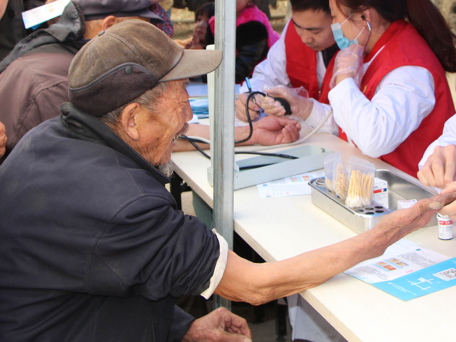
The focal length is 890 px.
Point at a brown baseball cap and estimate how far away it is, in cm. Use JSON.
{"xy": [130, 65], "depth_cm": 150.4}
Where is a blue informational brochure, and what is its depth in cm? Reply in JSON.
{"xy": [413, 270], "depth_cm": 161.0}
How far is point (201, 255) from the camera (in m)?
1.469
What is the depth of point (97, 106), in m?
1.512
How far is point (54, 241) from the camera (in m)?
1.422
